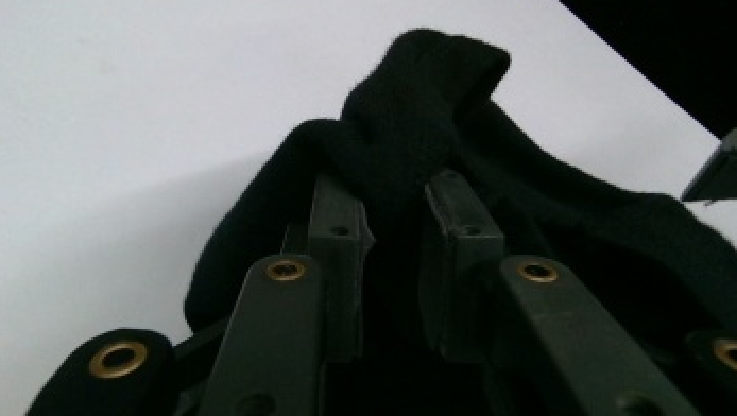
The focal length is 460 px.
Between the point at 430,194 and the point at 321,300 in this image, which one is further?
the point at 430,194

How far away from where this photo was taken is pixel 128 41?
0.221 m

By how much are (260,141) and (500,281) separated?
16.7cm

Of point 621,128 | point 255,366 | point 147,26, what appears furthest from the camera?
point 621,128

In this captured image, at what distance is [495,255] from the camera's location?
3.27 inches

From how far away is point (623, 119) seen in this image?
0.369 m

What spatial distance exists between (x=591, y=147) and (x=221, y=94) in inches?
9.88

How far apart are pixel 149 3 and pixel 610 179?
0.303 meters

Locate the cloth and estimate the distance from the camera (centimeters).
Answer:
(415,100), 11.4 centimeters

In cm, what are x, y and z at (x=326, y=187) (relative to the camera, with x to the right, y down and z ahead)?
(-0.9, -0.4, 10.1)

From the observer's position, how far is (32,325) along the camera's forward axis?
0.468 ft

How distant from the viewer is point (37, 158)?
6.78 inches

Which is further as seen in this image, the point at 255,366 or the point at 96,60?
the point at 96,60

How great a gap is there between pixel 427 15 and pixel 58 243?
0.941ft

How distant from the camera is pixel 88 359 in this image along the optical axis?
0.191ft

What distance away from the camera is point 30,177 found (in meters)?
0.167

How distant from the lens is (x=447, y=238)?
0.084 m

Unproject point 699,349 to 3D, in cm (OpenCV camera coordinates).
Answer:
(4.3, 1.8, 6.1)
